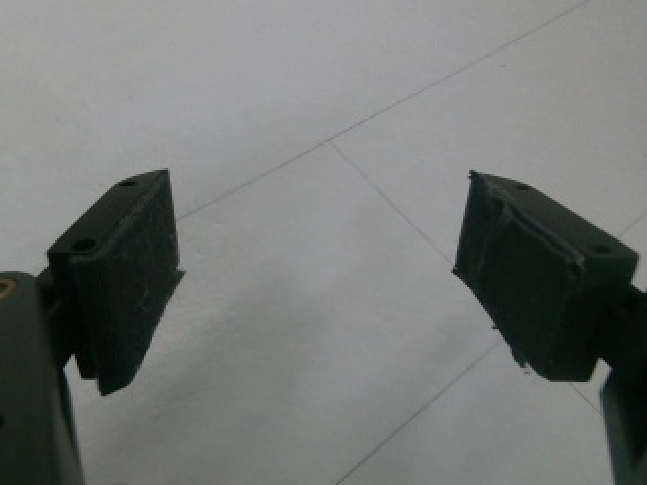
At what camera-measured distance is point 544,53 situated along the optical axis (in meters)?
0.22

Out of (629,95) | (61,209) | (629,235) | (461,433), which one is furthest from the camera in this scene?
(629,95)

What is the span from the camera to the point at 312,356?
0.425 ft

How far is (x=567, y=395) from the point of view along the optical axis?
0.13 m

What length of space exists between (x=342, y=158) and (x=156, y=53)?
10.0cm

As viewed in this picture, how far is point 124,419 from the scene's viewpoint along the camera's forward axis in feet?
0.37

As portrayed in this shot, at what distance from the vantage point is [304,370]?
12.7cm

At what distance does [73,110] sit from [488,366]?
0.18 metres

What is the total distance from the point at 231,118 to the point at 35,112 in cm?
7.9

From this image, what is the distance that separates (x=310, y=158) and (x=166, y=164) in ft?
0.18

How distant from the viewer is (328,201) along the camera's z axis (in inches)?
6.27

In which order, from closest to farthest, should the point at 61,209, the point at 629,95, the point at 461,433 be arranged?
the point at 461,433
the point at 61,209
the point at 629,95

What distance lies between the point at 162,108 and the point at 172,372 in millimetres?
109

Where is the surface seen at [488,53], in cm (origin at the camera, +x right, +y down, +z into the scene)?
(7.7, -8.9, 21.3)

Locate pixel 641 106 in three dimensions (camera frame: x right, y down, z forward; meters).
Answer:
(0.139, -0.060, 0.203)

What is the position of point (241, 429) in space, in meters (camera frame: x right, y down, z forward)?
(-0.022, 0.051, 0.117)

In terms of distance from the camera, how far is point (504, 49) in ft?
0.71

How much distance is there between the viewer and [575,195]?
173 mm

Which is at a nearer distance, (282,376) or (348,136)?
(282,376)

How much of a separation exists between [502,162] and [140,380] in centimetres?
15.2

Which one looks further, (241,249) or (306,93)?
(306,93)

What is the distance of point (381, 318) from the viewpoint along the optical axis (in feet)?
0.45
